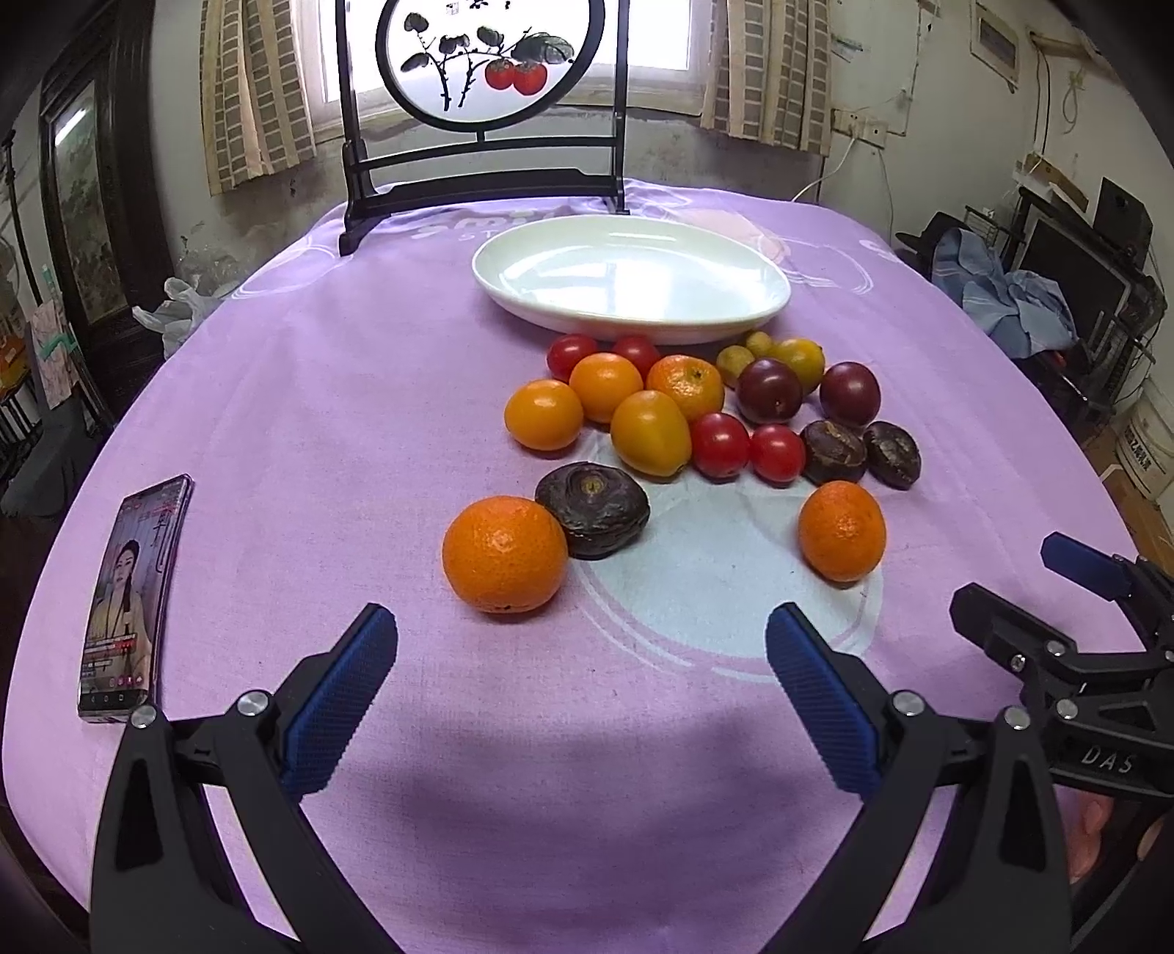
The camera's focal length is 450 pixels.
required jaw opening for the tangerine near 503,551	44 millimeters
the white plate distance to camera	357 millimeters
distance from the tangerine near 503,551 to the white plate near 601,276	294 millimeters
